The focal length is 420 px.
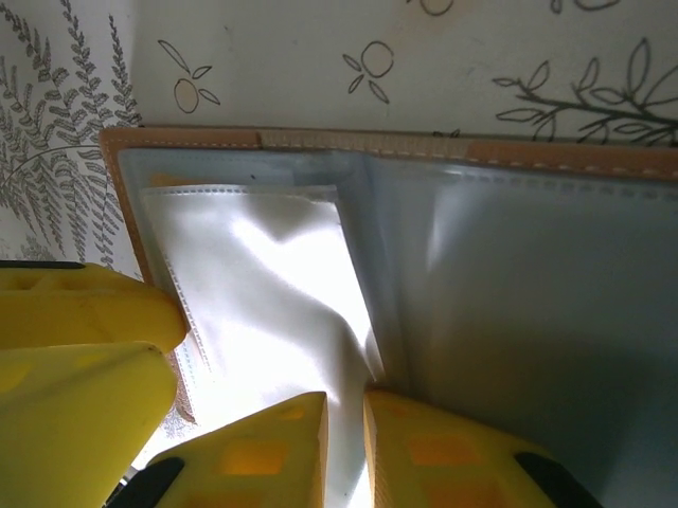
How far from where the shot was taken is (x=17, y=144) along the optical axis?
0.16 meters

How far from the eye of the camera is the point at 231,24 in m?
0.08

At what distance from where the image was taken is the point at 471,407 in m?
0.08

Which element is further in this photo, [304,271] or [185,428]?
[185,428]

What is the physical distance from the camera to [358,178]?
0.239 ft

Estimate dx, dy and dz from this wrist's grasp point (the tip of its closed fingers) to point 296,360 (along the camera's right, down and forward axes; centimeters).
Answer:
(-1.2, -1.0, 0.5)

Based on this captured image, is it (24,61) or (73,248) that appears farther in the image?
(73,248)

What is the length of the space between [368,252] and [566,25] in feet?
0.15

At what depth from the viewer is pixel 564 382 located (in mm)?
67

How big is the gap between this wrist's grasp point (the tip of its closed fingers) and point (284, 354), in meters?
0.02

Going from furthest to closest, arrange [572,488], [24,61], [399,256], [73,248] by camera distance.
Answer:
[73,248] > [24,61] > [399,256] > [572,488]

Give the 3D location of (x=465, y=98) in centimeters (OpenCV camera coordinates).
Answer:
(1.9, -2.3, 6.2)

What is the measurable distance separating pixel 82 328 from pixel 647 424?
4.94 inches

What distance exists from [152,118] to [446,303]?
0.09 metres

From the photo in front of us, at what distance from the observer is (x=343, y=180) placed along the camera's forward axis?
0.07 m

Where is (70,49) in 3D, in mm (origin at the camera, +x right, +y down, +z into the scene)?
(-78, -59, 118)

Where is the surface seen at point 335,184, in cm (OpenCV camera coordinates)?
(-0.1, -1.2, 7.3)

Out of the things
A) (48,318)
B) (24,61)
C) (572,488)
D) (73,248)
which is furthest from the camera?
(73,248)

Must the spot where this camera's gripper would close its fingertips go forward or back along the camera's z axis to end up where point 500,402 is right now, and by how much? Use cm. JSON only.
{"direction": "back", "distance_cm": 1.8}

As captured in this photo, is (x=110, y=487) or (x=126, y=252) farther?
(x=126, y=252)

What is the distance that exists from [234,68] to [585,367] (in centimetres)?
8.6

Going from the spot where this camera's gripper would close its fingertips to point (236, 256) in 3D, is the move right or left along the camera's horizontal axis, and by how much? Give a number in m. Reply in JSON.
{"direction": "left", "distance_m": 0.025}

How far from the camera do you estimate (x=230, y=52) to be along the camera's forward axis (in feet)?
0.28

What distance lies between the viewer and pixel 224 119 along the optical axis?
3.66 inches

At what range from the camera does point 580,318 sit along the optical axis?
0.202 ft

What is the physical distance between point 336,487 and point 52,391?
0.07 meters
